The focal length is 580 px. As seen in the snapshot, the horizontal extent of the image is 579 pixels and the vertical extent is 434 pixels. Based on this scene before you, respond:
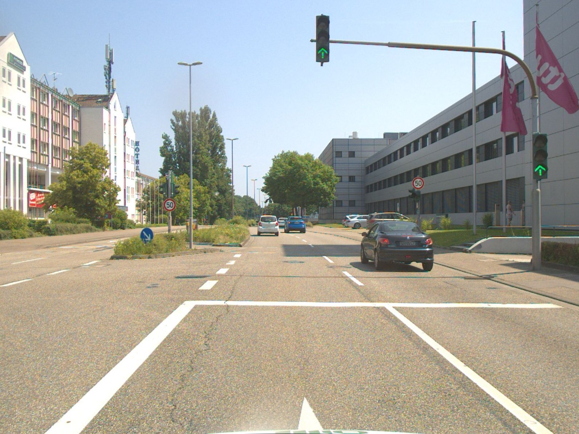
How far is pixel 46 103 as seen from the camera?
7092 cm

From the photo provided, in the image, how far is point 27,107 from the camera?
64136 mm

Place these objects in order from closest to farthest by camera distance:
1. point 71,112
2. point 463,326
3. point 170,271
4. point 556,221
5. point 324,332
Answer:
point 324,332 < point 463,326 < point 170,271 < point 556,221 < point 71,112

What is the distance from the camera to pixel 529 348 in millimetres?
6980

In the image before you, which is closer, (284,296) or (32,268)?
(284,296)

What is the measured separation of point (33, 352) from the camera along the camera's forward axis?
261 inches

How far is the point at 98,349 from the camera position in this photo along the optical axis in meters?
6.69

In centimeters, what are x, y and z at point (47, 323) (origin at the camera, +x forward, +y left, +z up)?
(833, 345, -144)

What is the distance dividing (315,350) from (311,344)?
272mm

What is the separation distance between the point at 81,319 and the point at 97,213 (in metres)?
54.4

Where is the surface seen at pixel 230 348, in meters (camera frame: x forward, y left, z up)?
(6.87, 0.69, -1.47)

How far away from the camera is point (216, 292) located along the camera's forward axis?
38.5 ft

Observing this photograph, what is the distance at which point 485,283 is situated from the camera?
1363cm

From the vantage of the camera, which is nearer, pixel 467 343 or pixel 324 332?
pixel 467 343

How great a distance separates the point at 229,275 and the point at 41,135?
2426 inches

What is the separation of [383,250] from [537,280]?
13.3 feet

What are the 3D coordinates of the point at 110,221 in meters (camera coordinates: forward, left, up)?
(67.70, 20.73, -0.52)

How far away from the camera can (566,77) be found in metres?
29.1

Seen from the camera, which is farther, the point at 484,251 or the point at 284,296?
the point at 484,251

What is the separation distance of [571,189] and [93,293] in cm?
2499

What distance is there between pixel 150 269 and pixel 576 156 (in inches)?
853

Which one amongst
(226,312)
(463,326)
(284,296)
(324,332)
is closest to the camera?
(324,332)

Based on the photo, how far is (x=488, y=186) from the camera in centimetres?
4791
